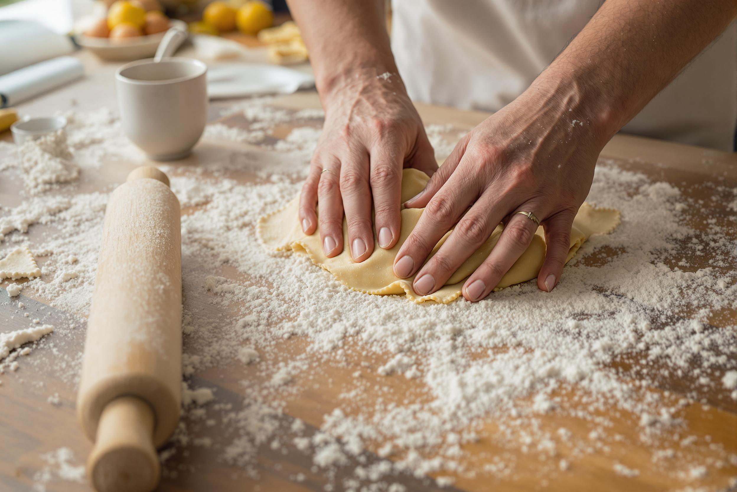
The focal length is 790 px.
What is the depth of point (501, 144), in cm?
62.9
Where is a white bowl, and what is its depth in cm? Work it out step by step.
Location: (126, 45)
Endpoints: (77, 43), (186, 30)
Size in pixels = sqrt((186 - 77)^2 + (43 - 30)^2) = 110 px
True size: about 16.2 cm
Depth = focal length * true size / size in pixels = 790 * 16.2 / 110 = 116.3 cm
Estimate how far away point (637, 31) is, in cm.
65.7
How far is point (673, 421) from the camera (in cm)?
50.7
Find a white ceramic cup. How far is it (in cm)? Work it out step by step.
Location: (163, 105)
Endpoints: (158, 61), (169, 160)
Size in pixels = sqrt((169 - 158)^2 + (160 - 61)^2) = 100 px
True size: about 10.2 cm
Depth = focal length * true size / size in pixels = 790 * 10.2 / 100 = 80.6 cm
